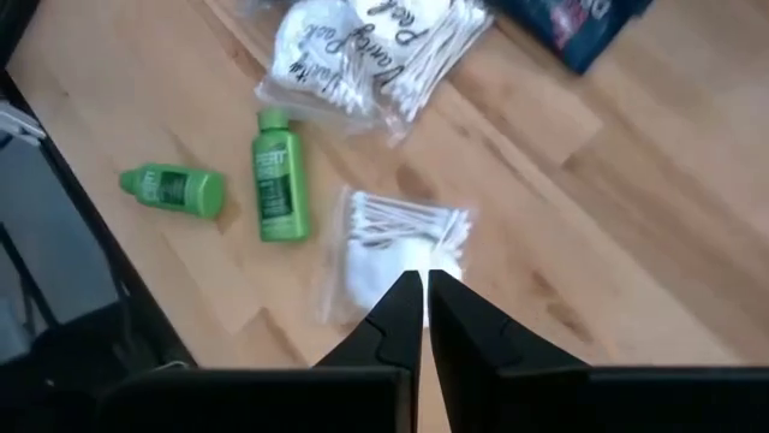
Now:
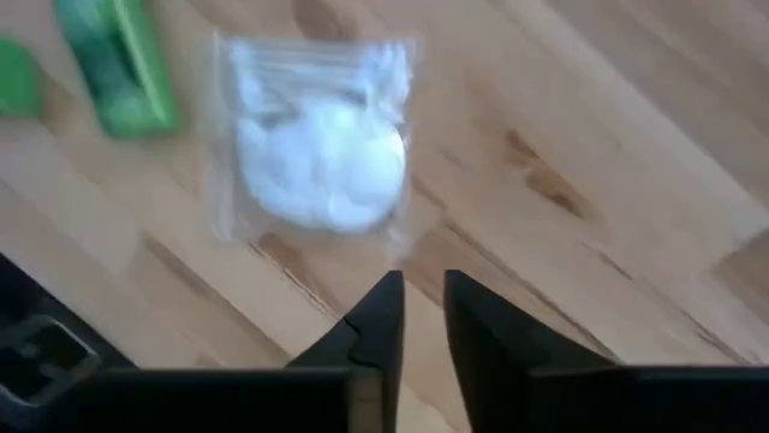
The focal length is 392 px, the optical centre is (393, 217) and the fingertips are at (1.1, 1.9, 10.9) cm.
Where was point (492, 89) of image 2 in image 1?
[523, 242]
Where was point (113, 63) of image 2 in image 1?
[279, 195]
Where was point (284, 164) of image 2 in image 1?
[375, 274]
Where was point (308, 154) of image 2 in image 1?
[393, 270]
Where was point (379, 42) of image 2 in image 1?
[450, 204]
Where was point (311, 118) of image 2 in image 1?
[399, 246]
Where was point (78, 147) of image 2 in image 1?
[236, 245]
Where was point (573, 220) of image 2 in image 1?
[579, 343]
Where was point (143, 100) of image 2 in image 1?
[290, 219]
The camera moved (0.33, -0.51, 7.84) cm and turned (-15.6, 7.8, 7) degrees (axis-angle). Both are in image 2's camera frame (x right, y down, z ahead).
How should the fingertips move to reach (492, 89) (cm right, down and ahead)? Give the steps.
Same point in image 1: (523, 242)
Lens distortion: small
With the camera's turn undone = (523, 242) rotated by (15.6, -7.8, -7) degrees = (464, 122)
Shift in y = 122 - 89 = 33 px
Pixels from centre = 122 - 217 = -95 px
Depth = (focal length * move down - pixels from centre * move ahead) / shift = (392 * (-0.51) - (-95) * 7.84) / 33 = (-199.92 - (-744.8)) / 33 = 544.88 / 33 = 16.5 cm
Right of the camera = (x - centre x) * depth / focal length = (492 - 393) * 16.5 / 392 = 4.2 cm
Down from the camera = (y - centre y) * depth / focal length = (89 - 217) * 16.5 / 392 = -5.4 cm
From the fingertips = (right, down, depth) - fingertips = (4.2, -5.4, 16.5) - (1.1, 1.9, 10.9) = (3.1, -7.3, 5.6) cm
Between the fingers? no
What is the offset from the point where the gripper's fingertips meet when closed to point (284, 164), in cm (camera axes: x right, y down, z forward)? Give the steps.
Same point in image 1: (375, 274)
Lens distortion: small
With the camera's turn undone = (375, 274) rotated by (15.6, -7.8, -7) degrees = (321, 172)
Shift in x = 321 - 284 = 37 px
Pixels from centre = 321 - 393 = -72 px
Depth = (focal length * move right - pixels from centre * move ahead) / shift = (392 * 0.33 - (-72) * 7.84) / 37 = (129.36 - (-564.48)) / 37 = 693.84 / 37 = 18.8 cm
Right of the camera = (x - centre x) * depth / focal length = (284 - 393) * 18.8 / 392 = -5.2 cm
Down from the camera = (y - centre y) * depth / focal length = (164 - 217) * 18.8 / 392 = -2.5 cm
From the fingertips = (right, down, depth) - fingertips = (-5.2, -2.5, 18.8) - (1.1, 1.9, 10.9) = (-6.3, -4.4, 7.9) cm
Between the fingers? no
